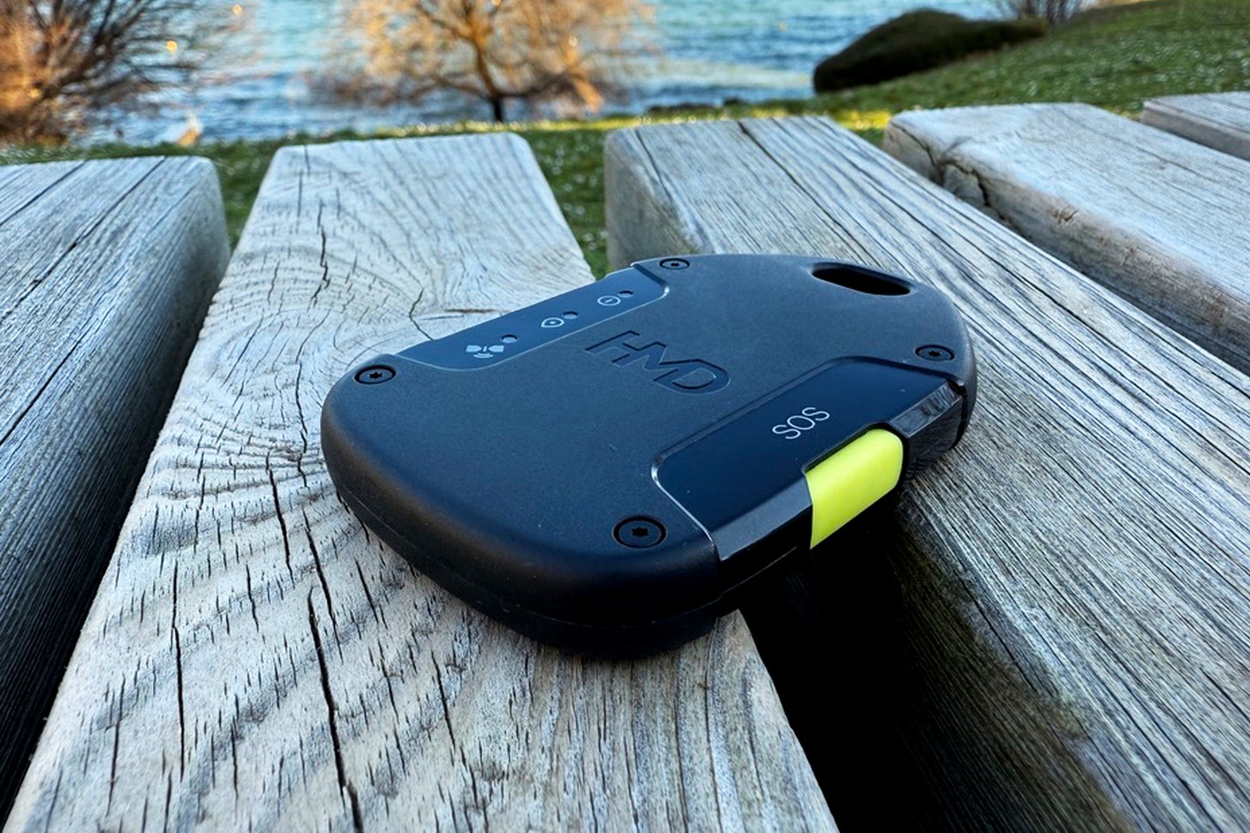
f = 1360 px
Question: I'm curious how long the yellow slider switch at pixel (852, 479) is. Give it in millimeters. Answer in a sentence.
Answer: The real-world length of the yellow slider switch at pixel (852, 479) comes to approximately 16 mm.

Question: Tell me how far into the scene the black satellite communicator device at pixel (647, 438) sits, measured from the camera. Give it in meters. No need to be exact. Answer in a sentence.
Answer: The distance between the lens and the black satellite communicator device at pixel (647, 438) is 0.15 m.

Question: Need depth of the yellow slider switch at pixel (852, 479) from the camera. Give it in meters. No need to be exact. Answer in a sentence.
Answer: The yellow slider switch at pixel (852, 479) sits 0.15 m from the camera.

